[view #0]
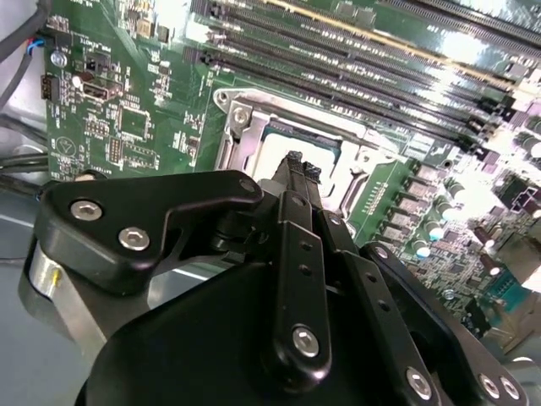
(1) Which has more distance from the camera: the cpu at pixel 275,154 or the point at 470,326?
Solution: point at 470,326
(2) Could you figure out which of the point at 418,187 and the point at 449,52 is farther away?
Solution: point at 418,187
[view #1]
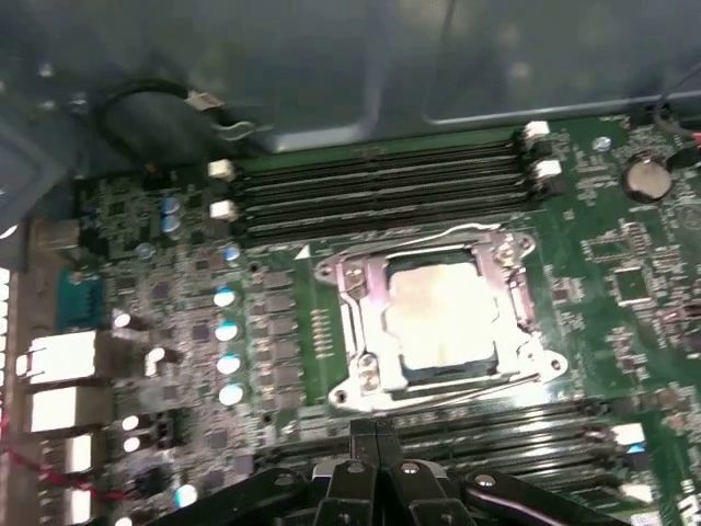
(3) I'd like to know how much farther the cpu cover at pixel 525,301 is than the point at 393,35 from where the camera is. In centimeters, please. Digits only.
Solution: 3.5
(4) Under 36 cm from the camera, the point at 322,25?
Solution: yes
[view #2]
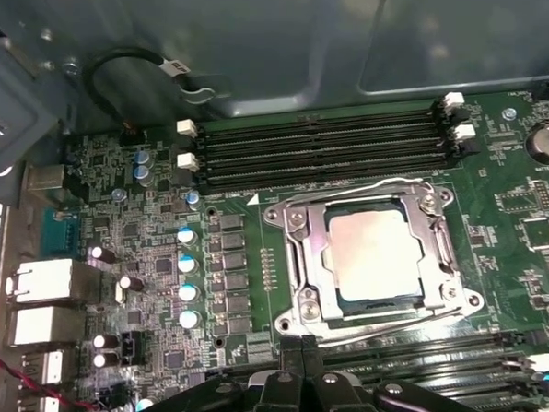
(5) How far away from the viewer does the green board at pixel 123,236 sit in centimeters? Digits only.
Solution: 19.2
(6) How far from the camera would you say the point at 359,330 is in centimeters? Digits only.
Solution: 17.3
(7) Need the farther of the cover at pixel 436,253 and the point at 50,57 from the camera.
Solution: cover at pixel 436,253
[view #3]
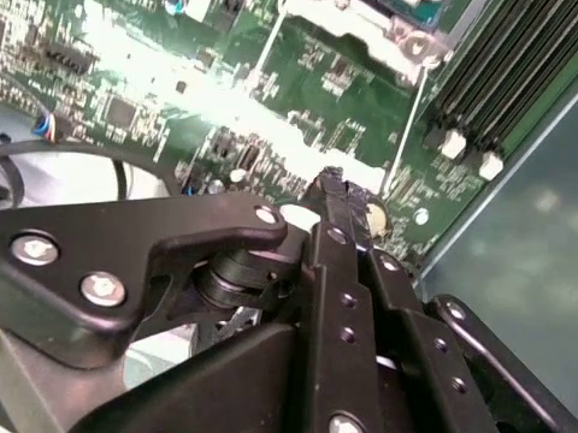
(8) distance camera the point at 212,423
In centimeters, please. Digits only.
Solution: 6.2
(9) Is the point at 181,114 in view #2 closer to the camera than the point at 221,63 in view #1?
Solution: no
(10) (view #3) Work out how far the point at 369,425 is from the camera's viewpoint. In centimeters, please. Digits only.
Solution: 6.4
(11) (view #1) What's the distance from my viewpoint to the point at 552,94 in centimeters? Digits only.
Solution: 20.3
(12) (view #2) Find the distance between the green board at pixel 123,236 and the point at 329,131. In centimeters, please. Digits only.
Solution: 12.6
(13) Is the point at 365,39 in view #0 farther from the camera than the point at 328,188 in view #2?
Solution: no
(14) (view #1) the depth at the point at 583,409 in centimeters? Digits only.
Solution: 18.2
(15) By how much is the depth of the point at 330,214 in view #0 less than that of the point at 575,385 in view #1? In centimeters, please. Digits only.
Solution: 5.8
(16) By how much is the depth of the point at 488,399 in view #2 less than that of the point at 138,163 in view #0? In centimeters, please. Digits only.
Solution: 4.0
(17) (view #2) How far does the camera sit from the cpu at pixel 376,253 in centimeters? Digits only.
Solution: 17.9
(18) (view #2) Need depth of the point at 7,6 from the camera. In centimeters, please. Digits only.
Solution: 13.1
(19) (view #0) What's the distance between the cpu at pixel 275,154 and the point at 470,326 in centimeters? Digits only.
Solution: 18.2
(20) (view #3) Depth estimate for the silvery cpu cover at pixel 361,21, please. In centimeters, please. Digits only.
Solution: 18.8
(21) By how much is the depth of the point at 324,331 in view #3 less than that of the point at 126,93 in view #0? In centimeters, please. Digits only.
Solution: 10.0
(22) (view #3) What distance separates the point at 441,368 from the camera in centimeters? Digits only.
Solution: 8.4
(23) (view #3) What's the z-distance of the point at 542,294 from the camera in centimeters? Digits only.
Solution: 16.8
